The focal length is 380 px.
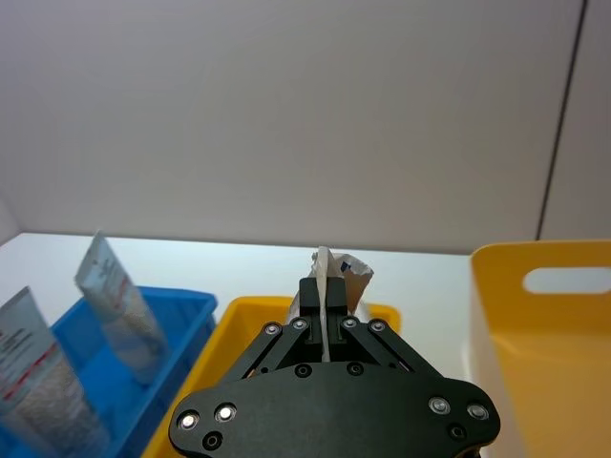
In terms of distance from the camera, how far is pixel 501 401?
0.236 m

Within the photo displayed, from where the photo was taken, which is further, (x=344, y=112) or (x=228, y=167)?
(x=228, y=167)

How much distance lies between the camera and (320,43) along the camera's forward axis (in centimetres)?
40.3

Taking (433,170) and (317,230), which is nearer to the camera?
(433,170)

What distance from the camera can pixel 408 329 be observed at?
1.391ft

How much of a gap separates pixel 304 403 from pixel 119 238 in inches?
26.62

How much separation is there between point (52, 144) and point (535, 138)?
0.688 metres

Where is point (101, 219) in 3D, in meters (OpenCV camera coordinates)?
(-0.375, -0.016, 0.681)

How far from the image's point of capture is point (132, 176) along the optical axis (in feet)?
1.971

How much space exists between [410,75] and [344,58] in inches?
2.92

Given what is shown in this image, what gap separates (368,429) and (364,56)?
38.4cm

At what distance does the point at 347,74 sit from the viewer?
41.5cm

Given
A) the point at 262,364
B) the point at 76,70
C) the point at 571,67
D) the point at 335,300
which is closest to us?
the point at 262,364

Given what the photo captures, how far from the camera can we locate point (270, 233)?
591 mm

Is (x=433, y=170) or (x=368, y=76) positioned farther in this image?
(x=433, y=170)

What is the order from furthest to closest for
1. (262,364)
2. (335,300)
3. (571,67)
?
(571,67), (335,300), (262,364)

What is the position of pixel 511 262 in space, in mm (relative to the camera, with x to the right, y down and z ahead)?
(190, 32, 347)

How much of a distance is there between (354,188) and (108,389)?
37.1cm

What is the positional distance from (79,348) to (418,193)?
1.451ft

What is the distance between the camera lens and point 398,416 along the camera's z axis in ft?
0.336

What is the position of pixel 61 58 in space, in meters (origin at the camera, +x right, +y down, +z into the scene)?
(-0.337, -0.234, 0.511)

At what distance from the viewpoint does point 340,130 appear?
0.457m

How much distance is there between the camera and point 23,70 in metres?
0.538
